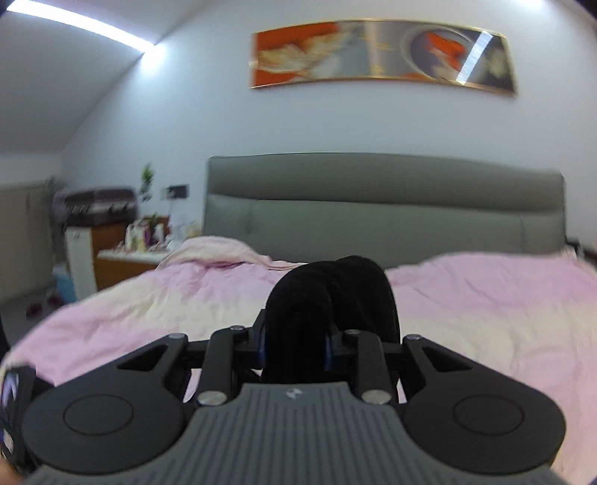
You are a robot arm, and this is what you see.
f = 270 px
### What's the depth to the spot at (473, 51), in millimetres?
roughly 1001 mm

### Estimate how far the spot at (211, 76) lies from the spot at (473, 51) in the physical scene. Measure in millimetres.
roughly 1598 mm

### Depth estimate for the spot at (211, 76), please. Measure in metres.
roughly 1.505 m

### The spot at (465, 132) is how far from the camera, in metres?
roughly 1.140 m

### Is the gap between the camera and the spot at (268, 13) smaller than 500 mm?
no

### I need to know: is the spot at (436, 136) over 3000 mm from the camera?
no

